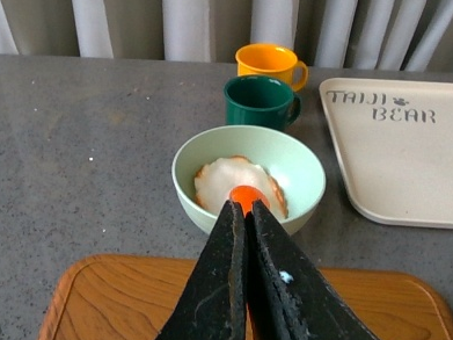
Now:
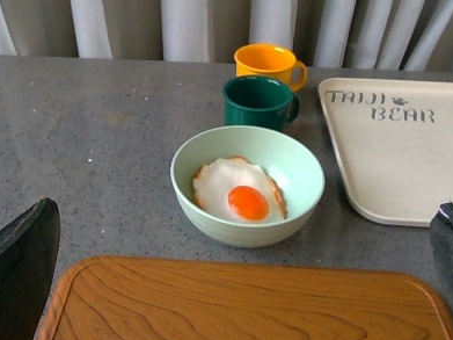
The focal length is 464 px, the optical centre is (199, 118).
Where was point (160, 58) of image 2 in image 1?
[161, 58]
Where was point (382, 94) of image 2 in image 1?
[384, 94]
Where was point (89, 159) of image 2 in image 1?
[90, 158]
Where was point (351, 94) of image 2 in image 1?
[352, 94]
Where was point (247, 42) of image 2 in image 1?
[248, 42]
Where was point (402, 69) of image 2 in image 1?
[403, 69]
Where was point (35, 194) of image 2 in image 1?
[36, 193]
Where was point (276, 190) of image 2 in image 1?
[277, 190]
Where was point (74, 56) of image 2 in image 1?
[76, 55]
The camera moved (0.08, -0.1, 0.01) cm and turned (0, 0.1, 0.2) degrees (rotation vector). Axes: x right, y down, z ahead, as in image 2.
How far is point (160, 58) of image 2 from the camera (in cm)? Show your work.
Match in image 1: (161, 58)
Lens distortion: small
Corrected for the turn = (161, 58) rotated by (0, -0.1, -0.2) degrees = (160, 58)
Shift in x = 160 - 160 = 0 px, too small to triangulate
Depth ≈ 74.3 cm
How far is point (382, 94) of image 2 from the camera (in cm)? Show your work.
Match in image 1: (384, 94)
Lens distortion: small
Corrected for the turn = (384, 94) rotated by (0, -0.1, -0.2) degrees = (383, 93)
Shift in x = 383 - 382 = 1 px, too small to triangulate
Depth ≈ 62.4 cm
